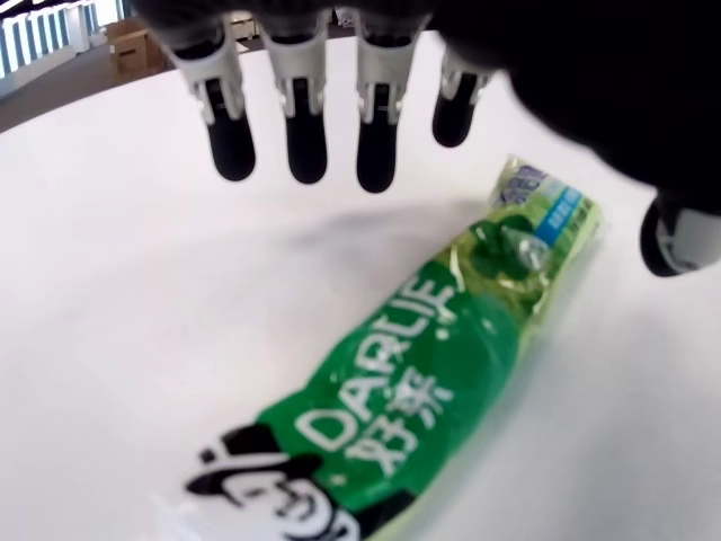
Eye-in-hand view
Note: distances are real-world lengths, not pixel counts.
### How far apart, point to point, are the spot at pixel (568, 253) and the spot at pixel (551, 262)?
1.0 cm

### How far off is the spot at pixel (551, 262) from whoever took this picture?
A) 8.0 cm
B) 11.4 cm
B

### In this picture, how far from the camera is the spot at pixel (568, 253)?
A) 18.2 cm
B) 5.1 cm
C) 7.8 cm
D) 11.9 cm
D

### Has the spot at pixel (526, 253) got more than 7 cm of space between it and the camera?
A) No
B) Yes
B

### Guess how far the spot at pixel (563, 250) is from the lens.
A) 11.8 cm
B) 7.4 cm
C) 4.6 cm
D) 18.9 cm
A

